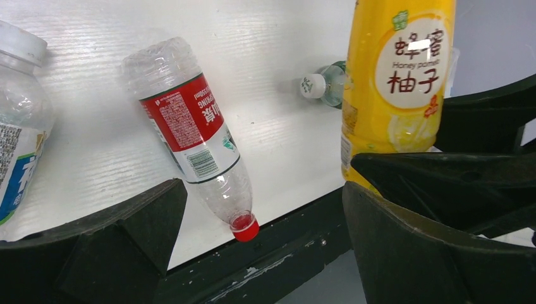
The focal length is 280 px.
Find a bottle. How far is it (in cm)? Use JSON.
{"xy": [162, 74], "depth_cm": 22.2}
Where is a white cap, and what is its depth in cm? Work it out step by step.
Location: (21, 44)
Edges: (15, 55), (25, 31)
Apparent size = sqrt((25 - 15)**2 + (55 - 31)**2) = 26 px
True size ~ 1.8 cm
Depth = focal length * true size / apparent size = 280 * 1.8 / 26 = 19.4 cm
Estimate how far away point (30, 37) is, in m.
0.18
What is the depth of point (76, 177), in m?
0.25
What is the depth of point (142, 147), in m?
0.28
